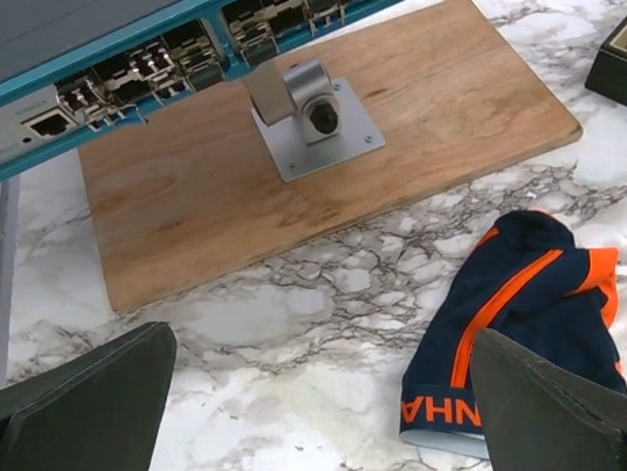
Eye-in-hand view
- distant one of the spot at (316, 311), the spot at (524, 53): The spot at (524, 53)
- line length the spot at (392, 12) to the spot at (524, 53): 14.8 cm
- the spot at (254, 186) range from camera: 48.4 cm
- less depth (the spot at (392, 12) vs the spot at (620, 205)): The spot at (620, 205)
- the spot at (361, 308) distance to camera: 42.1 cm
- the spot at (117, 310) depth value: 43.4 cm
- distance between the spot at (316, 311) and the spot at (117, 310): 16.3 cm
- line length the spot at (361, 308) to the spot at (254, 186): 15.1 cm
